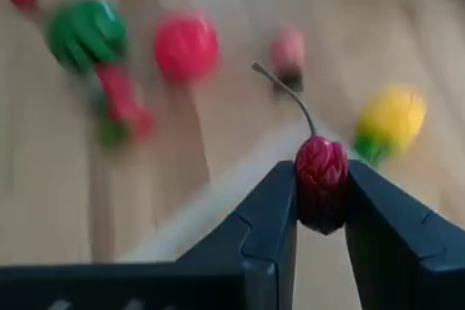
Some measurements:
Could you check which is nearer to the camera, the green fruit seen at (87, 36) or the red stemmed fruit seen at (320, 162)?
red stemmed fruit
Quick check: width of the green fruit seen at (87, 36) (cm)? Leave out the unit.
5.7
